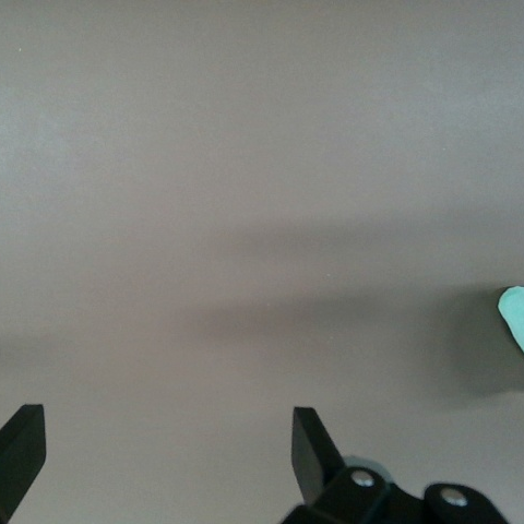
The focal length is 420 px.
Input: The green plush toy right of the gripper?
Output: Yes
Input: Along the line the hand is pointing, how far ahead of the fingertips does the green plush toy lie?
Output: 254 mm
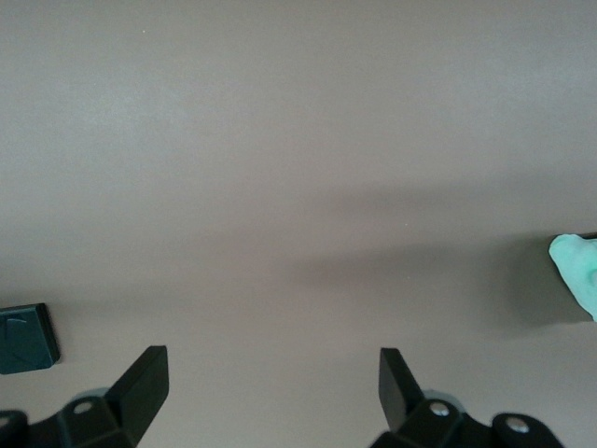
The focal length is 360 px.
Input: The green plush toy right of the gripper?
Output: Yes
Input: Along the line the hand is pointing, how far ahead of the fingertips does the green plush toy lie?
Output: 253 mm
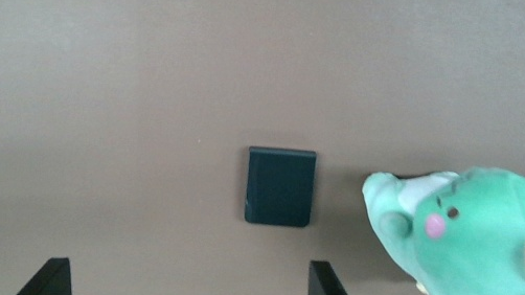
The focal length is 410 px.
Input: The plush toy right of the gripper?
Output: Yes
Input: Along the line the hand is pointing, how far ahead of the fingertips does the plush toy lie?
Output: 107 mm
